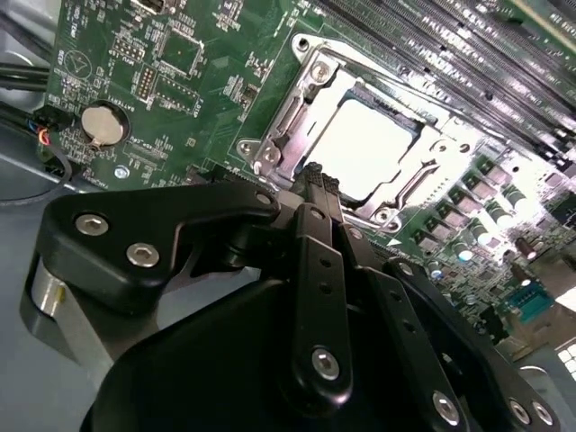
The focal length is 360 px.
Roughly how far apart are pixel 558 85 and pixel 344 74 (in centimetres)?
9.6

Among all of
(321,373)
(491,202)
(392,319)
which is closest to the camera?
(321,373)

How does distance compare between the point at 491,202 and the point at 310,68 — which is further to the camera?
the point at 491,202

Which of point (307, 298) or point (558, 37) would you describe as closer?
point (307, 298)

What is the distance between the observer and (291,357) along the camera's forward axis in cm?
6.1

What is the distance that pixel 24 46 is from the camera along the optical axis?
0.562ft

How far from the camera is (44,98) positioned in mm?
187

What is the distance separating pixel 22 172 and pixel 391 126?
186 mm

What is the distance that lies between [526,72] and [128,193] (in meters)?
0.17

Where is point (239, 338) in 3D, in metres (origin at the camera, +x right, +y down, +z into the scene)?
(-0.009, 0.024, 0.069)

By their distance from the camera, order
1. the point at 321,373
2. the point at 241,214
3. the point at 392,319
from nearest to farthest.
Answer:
1. the point at 321,373
2. the point at 392,319
3. the point at 241,214

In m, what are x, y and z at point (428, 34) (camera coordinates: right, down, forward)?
(0.059, -0.075, 0.147)

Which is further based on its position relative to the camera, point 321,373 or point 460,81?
point 460,81

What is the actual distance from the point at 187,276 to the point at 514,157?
17.0 centimetres

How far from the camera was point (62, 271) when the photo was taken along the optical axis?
0.07 metres

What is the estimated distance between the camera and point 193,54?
0.518ft

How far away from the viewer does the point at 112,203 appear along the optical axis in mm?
80

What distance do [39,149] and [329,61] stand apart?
0.16 meters

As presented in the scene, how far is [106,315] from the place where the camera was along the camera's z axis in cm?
6.9

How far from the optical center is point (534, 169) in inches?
7.18

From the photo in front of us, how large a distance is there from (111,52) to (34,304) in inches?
4.94

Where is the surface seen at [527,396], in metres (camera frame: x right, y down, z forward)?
(0.056, 0.042, 0.082)

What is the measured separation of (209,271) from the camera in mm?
105
